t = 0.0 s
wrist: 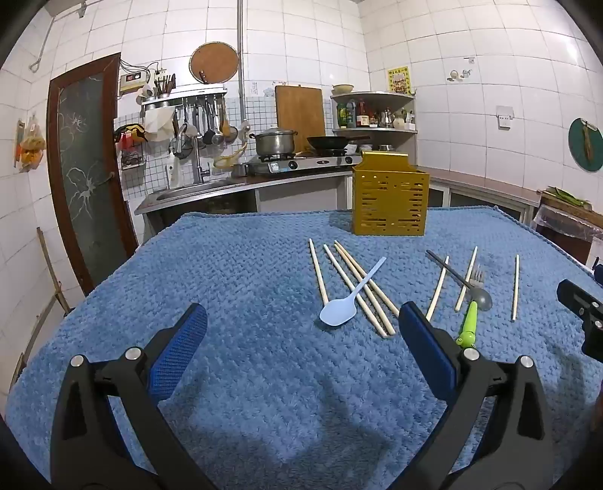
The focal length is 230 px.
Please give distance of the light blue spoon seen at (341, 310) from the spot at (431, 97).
about 199.7 centimetres
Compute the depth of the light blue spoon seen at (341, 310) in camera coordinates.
about 24.0 centimetres
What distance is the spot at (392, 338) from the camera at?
about 20.4 centimetres
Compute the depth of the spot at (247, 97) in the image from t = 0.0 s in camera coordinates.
about 143.2 centimetres
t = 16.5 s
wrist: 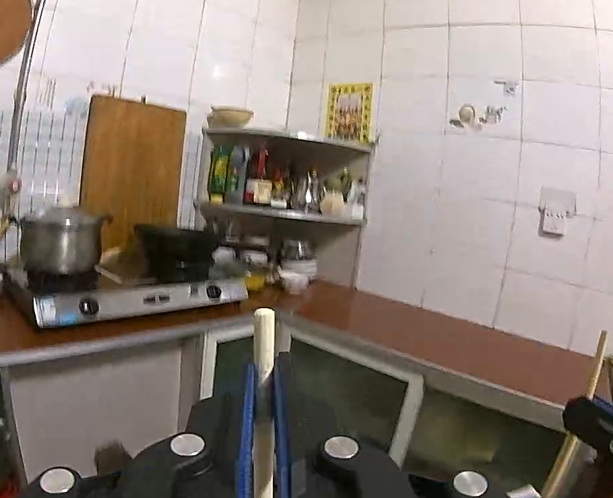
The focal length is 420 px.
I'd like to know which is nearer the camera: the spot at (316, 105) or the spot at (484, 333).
the spot at (484, 333)
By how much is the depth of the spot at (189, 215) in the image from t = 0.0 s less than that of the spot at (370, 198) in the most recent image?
120.9 centimetres
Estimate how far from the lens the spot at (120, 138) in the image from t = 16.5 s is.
about 137.7 centimetres
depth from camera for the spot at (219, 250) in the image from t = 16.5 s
about 168.1 centimetres
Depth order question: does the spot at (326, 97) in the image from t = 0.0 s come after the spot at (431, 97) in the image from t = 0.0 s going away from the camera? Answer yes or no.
yes
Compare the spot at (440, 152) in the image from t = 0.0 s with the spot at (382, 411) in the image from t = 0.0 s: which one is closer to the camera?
the spot at (382, 411) in the image from t = 0.0 s
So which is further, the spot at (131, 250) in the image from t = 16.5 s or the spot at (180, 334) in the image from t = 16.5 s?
the spot at (131, 250) in the image from t = 16.5 s
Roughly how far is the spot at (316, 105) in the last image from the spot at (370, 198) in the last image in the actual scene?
about 55.5 centimetres
